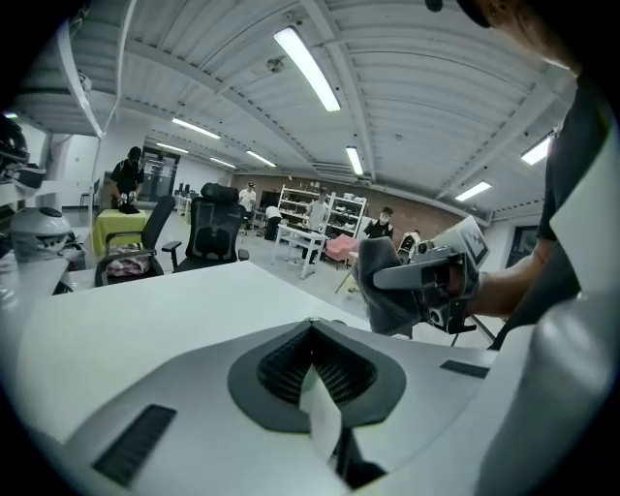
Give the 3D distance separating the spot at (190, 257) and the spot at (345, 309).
196.4 cm

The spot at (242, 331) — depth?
29.8 cm

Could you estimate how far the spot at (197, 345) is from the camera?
21.8 cm

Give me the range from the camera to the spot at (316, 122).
235.3 cm

